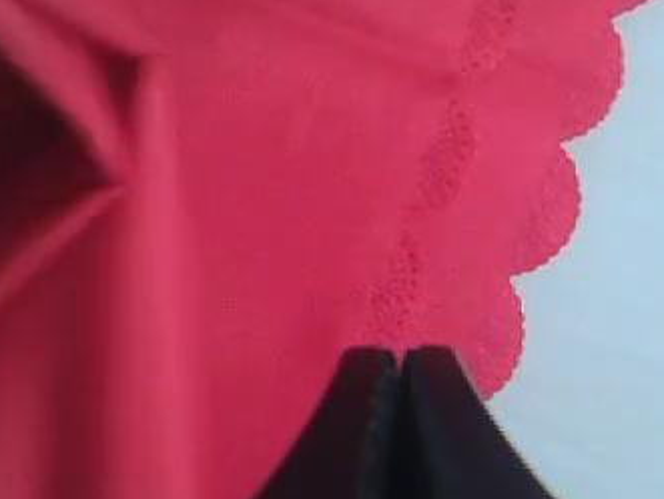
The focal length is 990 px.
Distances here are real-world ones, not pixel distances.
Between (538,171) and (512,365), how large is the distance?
51 millimetres

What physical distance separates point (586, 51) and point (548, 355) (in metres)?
0.081

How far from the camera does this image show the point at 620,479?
266mm

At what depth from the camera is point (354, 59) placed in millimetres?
241

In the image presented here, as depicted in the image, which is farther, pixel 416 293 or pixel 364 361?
pixel 416 293

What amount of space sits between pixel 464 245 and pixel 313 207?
0.041m

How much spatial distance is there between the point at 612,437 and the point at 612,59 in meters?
0.101

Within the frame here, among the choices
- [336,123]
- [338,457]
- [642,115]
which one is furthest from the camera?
[642,115]

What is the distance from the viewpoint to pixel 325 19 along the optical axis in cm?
24.0

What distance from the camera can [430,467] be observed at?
9.0 centimetres

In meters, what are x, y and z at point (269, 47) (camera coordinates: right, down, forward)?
(-0.015, -0.049, 0.238)

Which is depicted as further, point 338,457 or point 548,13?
point 548,13

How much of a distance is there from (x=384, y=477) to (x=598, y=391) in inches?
7.26

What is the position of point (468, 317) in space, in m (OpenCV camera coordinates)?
(0.035, 0.017, 0.255)

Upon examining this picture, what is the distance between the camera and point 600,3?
253 mm

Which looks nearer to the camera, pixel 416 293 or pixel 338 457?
pixel 338 457

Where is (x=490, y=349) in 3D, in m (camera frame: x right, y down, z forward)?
(0.041, 0.026, 0.258)

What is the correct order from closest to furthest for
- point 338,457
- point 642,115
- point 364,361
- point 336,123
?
point 338,457 → point 364,361 → point 336,123 → point 642,115

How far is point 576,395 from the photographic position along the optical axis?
264mm

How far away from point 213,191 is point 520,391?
0.319 feet

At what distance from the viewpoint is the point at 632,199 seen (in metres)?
0.262

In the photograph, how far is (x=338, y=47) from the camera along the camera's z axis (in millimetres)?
240

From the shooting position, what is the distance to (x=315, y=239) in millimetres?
241
